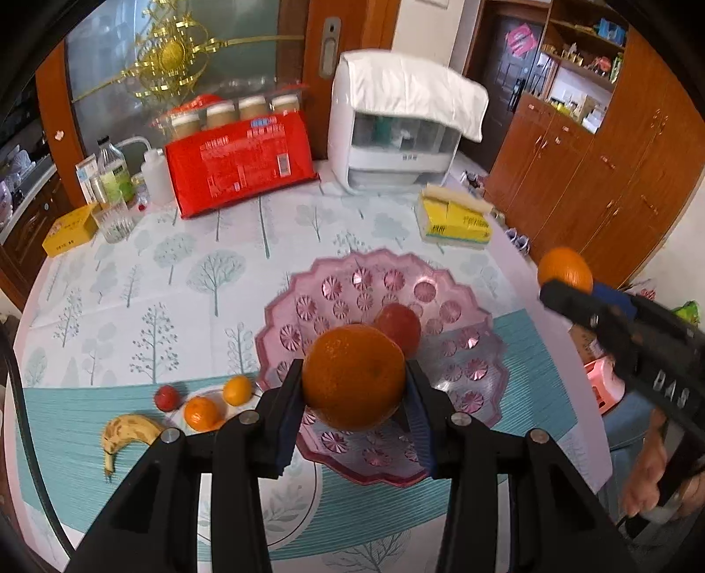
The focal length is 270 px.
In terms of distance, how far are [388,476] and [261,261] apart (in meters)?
0.344

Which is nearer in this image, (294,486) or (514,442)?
(514,442)

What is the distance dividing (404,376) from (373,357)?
1.8 centimetres

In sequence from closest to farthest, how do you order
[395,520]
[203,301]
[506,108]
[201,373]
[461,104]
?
[395,520]
[201,373]
[203,301]
[461,104]
[506,108]

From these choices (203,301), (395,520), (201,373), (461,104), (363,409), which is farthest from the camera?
(461,104)

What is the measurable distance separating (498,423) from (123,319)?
562 mm

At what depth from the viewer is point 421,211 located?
1.568ft

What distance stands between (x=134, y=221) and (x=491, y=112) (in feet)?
10.284

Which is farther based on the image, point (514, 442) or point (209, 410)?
point (209, 410)

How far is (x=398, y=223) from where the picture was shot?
1.627ft

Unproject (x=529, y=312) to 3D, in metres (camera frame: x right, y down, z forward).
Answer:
(0.319, 0.025, 0.409)

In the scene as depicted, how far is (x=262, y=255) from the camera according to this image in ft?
1.351

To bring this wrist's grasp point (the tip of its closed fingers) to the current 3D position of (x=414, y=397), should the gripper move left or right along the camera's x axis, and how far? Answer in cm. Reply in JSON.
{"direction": "right", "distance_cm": 2.4}

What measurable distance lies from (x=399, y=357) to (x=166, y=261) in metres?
0.442

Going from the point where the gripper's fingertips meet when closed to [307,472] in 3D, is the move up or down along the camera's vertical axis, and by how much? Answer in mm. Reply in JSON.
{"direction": "down", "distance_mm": 151}

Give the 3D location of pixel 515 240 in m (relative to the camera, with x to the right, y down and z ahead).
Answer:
(1.161, -0.409, 1.625)

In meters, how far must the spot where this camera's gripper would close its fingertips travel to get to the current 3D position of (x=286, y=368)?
0.156

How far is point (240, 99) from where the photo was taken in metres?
0.380

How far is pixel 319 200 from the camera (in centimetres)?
51.1

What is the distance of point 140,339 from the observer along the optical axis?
11.73 inches

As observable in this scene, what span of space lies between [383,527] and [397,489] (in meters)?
0.049

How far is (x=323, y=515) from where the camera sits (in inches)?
8.54

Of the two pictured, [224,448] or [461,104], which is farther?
[461,104]

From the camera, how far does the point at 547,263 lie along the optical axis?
0.128 m

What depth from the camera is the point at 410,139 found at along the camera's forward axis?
1.472 feet

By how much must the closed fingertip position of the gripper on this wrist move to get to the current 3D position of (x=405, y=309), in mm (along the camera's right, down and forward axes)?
(62, -23, 170)

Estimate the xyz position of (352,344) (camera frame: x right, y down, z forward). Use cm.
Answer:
(0.1, 1.7, 10.3)
